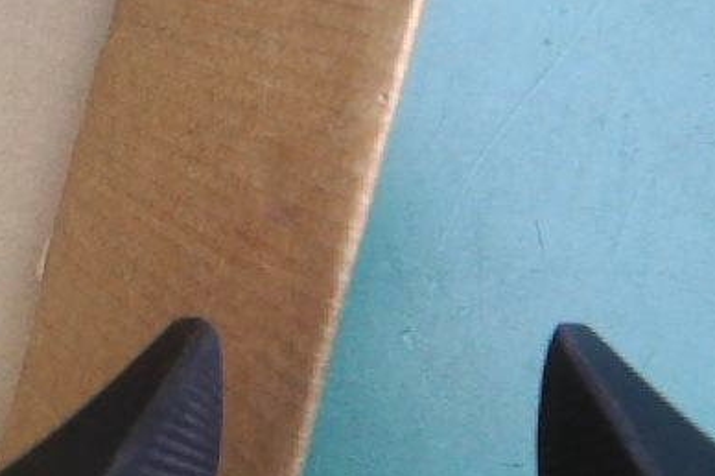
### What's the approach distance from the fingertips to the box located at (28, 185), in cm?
about 11.6 cm

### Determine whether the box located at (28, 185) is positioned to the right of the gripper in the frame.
nope

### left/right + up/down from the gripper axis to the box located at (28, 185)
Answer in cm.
left: 9.1 cm, down: 2.0 cm

